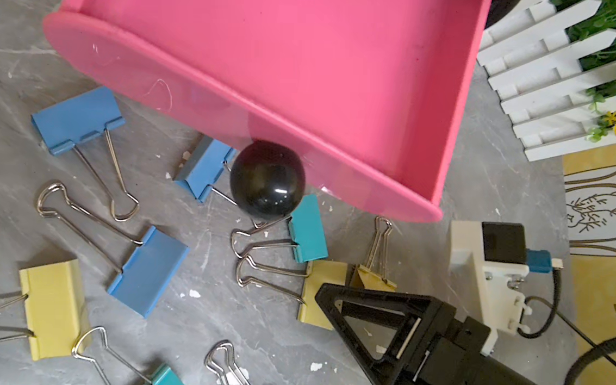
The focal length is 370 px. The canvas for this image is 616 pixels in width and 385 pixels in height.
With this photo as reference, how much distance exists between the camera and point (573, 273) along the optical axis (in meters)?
0.667

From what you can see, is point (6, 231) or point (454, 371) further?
point (454, 371)

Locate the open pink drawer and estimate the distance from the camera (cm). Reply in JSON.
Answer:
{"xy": [271, 13], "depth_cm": 16.7}

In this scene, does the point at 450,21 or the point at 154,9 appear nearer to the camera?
the point at 154,9

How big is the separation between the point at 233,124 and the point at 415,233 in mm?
316

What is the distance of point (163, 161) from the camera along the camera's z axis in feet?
0.824

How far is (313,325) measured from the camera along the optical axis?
313 mm

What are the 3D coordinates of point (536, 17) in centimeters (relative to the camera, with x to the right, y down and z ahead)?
(24.8, -18.3, 49.0)

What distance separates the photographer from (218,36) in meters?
0.152

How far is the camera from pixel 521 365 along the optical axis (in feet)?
1.645

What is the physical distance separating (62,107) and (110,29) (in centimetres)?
13.7

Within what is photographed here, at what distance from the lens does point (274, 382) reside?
28.1 cm

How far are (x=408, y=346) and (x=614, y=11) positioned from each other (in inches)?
16.46

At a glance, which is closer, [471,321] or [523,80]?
[471,321]

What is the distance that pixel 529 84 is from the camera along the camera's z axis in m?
0.535

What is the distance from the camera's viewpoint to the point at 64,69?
0.217 meters

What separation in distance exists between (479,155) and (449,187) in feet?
0.250

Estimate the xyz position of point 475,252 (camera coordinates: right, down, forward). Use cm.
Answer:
(11.2, 4.1, 28.4)
